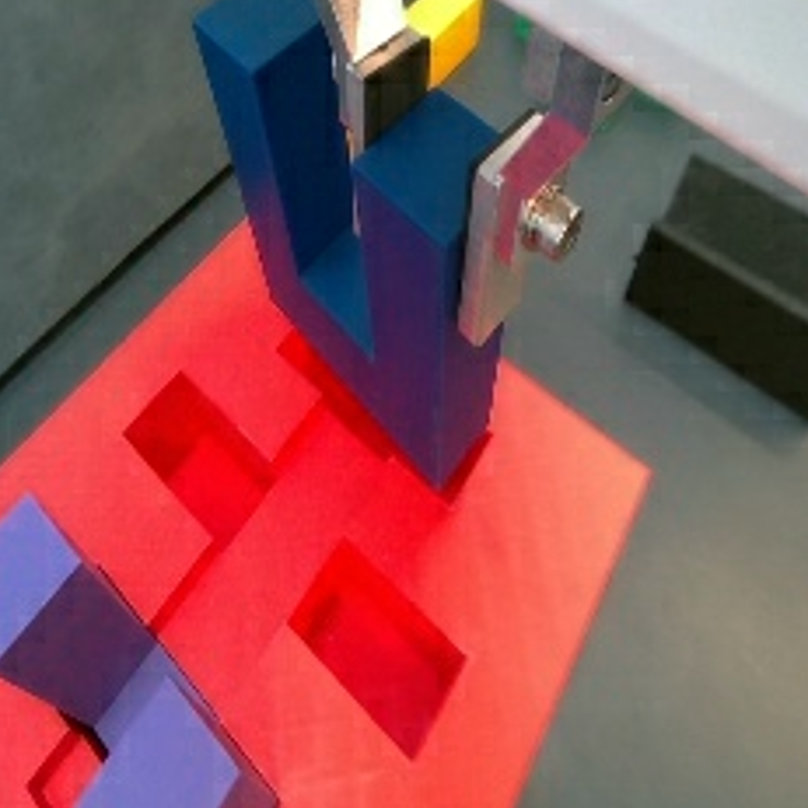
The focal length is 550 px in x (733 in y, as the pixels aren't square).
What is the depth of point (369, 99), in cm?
12.9
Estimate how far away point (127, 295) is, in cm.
35.6
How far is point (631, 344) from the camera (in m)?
0.336
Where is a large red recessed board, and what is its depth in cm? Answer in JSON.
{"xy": [369, 634], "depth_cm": 24.8}
